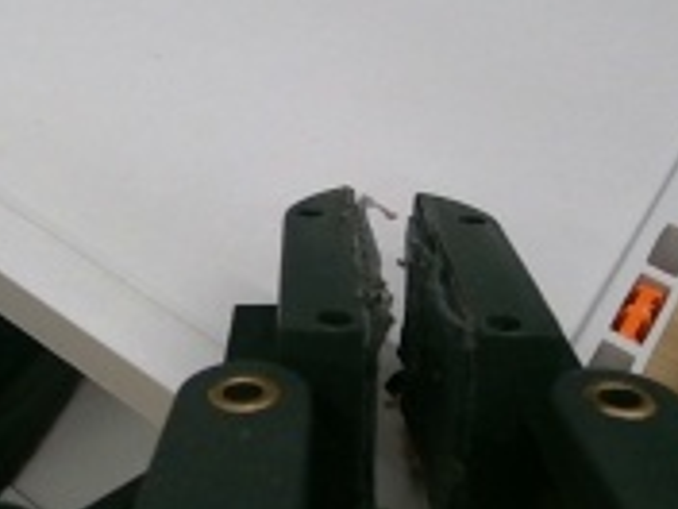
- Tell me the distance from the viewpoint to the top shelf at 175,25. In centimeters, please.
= 15.4
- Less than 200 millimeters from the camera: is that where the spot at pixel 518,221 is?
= Yes.
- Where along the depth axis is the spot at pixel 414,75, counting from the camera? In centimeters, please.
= 15.1
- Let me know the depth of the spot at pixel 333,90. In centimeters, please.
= 14.7
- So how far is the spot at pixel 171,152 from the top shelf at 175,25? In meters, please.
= 0.036
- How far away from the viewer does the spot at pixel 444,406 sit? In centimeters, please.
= 8.1
